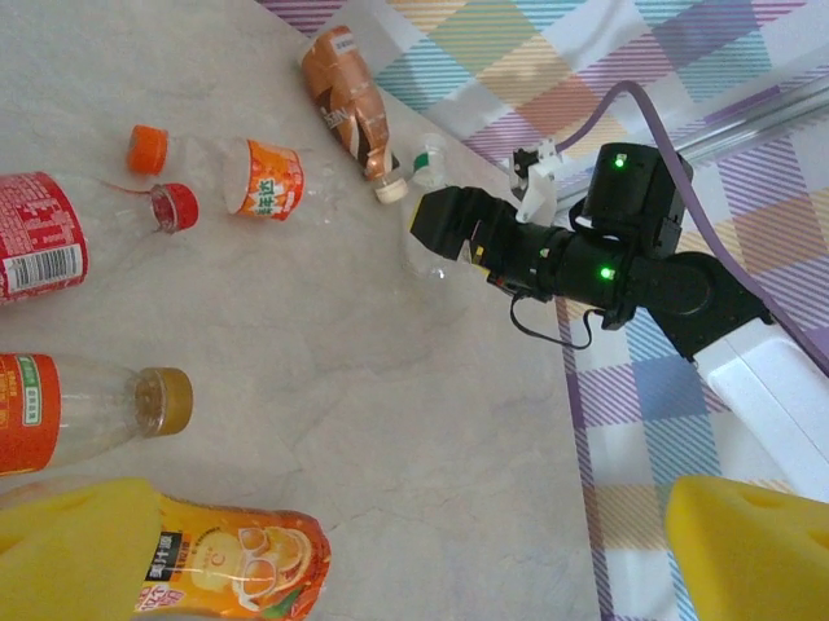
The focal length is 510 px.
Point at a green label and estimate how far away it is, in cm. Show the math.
Location: (33, 404)
Edges: (27, 356), (34, 425)
Size in the image = √((34 - 27)² + (425 - 356)²) = 69 px
Physical size ≈ 3.3 cm
Depth = focal length · physical size / size in the image = 510 · 3.3 / 69 = 24.4 cm
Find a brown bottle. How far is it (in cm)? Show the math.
Location: (343, 91)
Edges: (319, 36), (394, 201)
Size in the image = √((394 - 319)² + (201 - 36)²) = 181 px
Physical size ≈ 16.3 cm
Depth = focal length · physical size / size in the image = 510 · 16.3 / 181 = 45.9 cm
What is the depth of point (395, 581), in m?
0.425
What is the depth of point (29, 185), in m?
0.246
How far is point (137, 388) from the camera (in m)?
0.291
